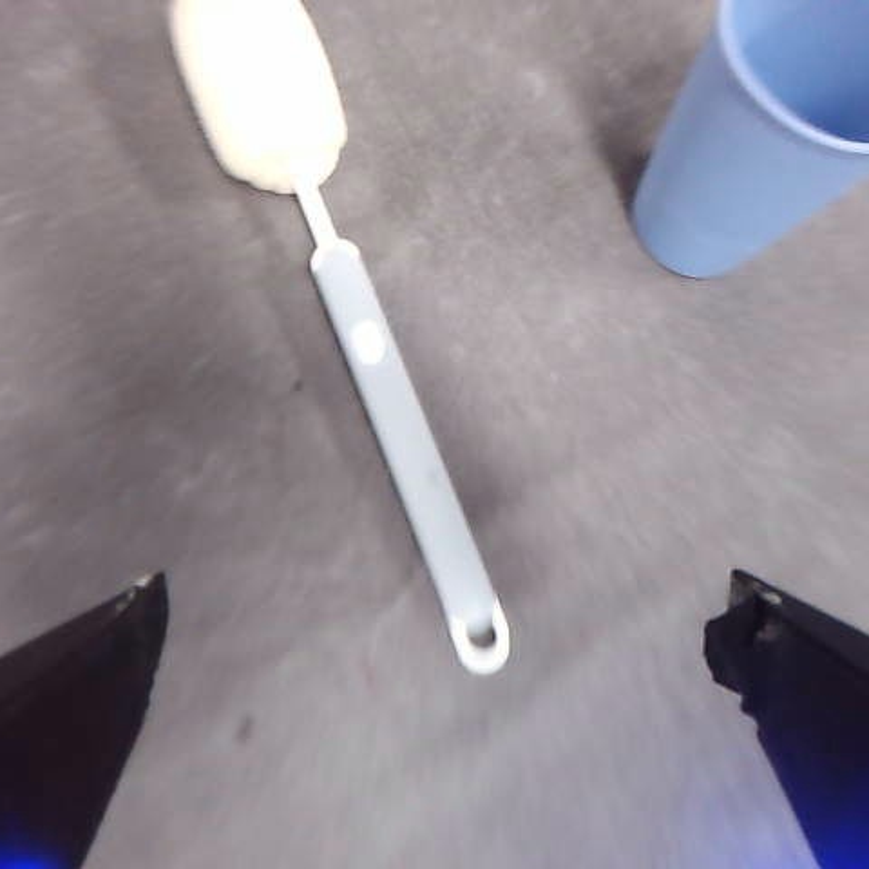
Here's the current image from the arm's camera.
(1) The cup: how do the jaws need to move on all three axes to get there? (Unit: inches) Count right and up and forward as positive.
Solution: [5.3, 3.3, 9.3]
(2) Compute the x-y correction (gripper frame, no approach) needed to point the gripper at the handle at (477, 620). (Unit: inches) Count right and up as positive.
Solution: [0.4, -3.7]
